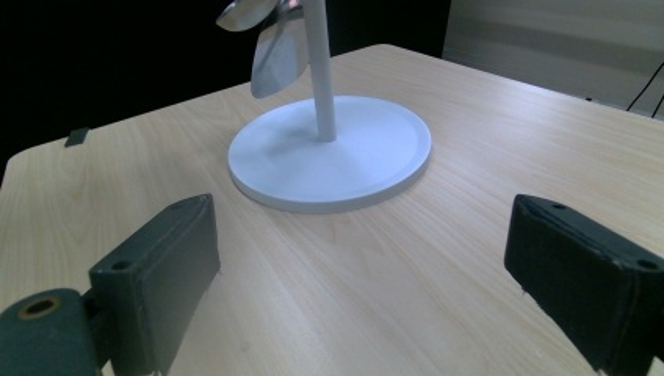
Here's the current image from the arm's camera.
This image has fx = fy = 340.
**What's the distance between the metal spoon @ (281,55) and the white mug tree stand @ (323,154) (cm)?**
Approx. 10.3 cm

